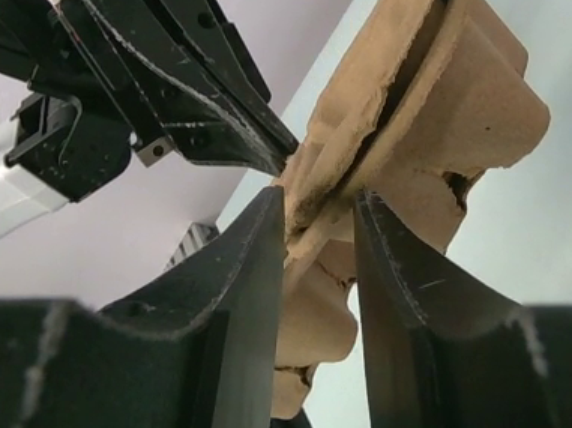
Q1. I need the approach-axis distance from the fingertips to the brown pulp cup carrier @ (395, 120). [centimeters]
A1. 1.5 cm or so.

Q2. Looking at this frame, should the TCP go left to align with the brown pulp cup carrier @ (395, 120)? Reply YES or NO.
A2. NO

